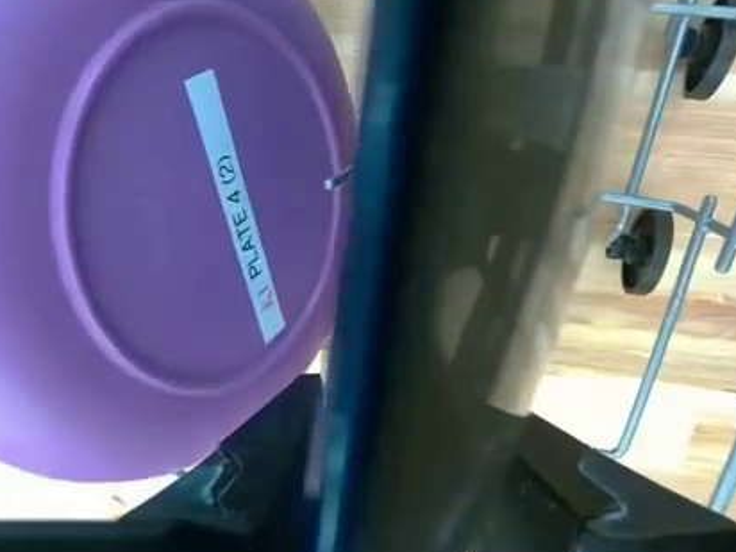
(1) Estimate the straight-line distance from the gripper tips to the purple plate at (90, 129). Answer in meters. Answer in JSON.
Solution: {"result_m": 0.092}
